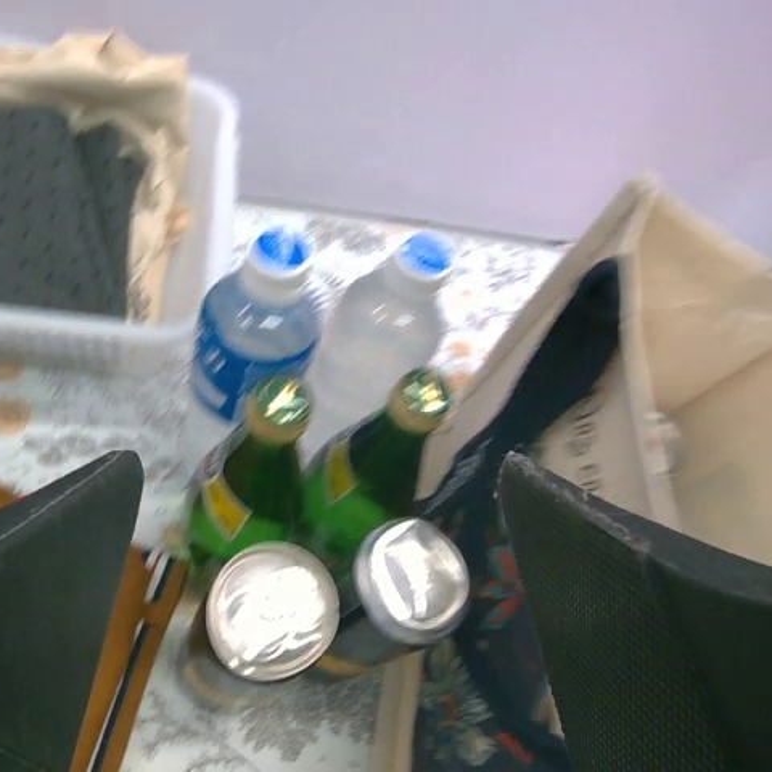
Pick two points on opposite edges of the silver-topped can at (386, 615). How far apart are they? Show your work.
Actual size: about 4.9 cm
Endpoints: (358, 549), (402, 653)
Size in pixels = sqrt((402 - 358)^2 + (653 - 549)^2) = 113 px
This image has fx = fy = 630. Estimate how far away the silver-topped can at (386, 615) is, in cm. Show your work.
Depth = focal length * actual size / size in pixels = 630 * 4.9 / 113 = 27.3 cm
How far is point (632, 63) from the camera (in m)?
0.54
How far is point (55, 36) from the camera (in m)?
0.48
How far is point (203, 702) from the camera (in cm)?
36.4
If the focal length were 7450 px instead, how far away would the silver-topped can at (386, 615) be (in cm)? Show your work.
Depth = focal length * actual size / size in pixels = 7450 * 4.9 / 113 = 323.1 cm
